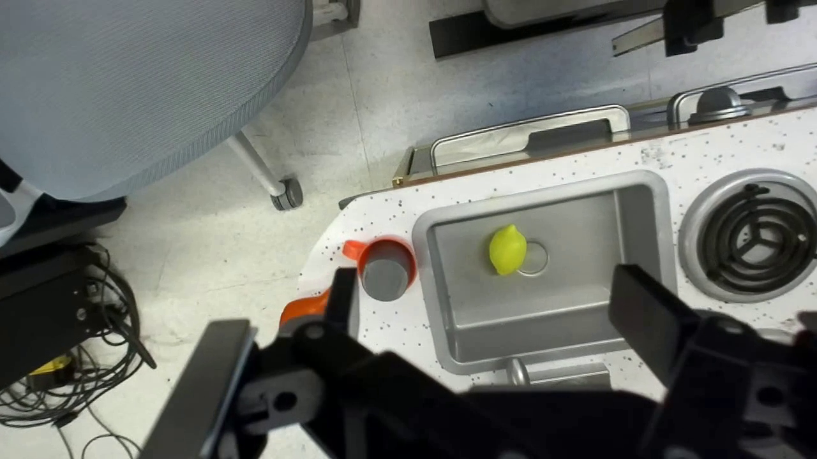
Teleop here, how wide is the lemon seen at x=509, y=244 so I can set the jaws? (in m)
0.044
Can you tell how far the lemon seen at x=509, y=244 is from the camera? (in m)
0.514
